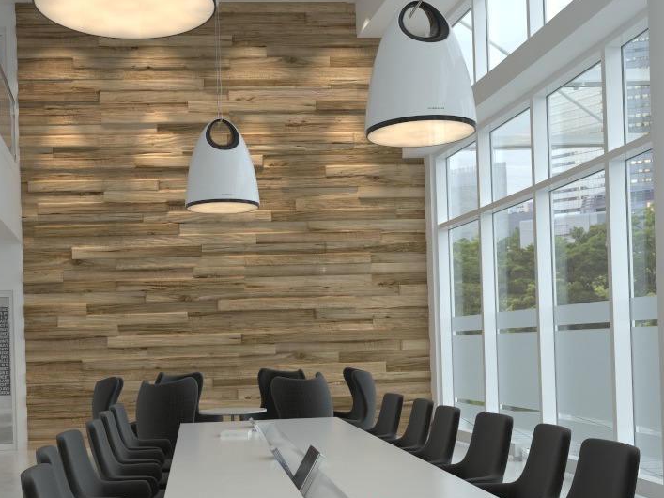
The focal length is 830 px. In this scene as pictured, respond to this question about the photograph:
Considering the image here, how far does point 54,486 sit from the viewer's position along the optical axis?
11.3 feet

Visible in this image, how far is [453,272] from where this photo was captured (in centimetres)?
1265

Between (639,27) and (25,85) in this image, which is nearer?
(639,27)

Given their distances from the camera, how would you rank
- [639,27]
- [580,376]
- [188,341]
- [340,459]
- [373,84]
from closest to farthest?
[340,459]
[373,84]
[639,27]
[580,376]
[188,341]

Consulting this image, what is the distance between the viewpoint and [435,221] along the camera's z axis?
12.9m

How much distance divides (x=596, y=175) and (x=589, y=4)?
1.74 metres

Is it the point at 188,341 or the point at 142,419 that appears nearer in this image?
the point at 142,419

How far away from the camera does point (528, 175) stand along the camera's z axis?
10.4 metres

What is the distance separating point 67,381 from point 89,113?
4.04m

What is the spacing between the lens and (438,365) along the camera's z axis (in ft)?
41.5

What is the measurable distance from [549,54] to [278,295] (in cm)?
561

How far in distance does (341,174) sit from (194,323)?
321cm

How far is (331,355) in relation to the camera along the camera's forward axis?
12.7 meters

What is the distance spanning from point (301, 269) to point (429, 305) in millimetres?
2067

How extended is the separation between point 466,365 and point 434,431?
6.17m

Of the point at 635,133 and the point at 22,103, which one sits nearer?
the point at 635,133

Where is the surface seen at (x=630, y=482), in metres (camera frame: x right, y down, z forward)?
(1.25, 0.98, 3.48)

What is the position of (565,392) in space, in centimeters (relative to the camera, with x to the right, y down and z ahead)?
(261, 160, 932)

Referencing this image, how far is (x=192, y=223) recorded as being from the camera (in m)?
12.7

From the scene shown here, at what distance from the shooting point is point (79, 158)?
12.6 m

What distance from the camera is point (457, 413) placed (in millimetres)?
5733

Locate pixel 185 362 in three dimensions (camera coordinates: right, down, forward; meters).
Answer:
(-2.21, 1.70, 12.38)

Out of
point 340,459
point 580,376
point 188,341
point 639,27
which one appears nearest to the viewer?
point 340,459
